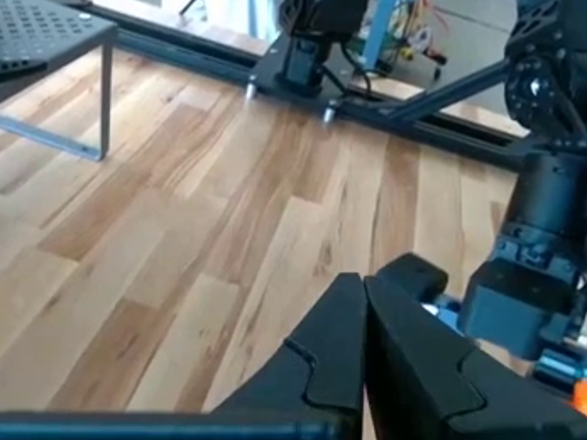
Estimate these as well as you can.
Would you say point x=572, y=73 sits under 70 cm away from the camera?
Yes.
What is the depth value of point x=479, y=119 in centimetres? Round it.
80 cm.
camera to point x=415, y=413 distance pls
In centimetres, please. Round it.
7 cm.
Depth estimate for point x=540, y=300, please. In centimetres, please. Round it.
30 cm.
